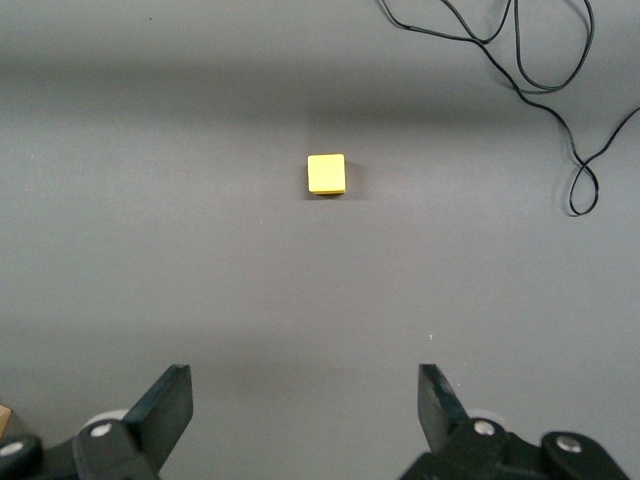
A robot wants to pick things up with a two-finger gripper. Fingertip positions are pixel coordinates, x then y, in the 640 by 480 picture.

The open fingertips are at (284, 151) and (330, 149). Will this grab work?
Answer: No

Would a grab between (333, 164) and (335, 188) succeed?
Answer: No

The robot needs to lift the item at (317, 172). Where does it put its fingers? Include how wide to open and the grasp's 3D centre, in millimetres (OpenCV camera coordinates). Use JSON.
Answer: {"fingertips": [[304, 176], [351, 176]], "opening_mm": 68, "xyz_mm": [8, -95, 566]}

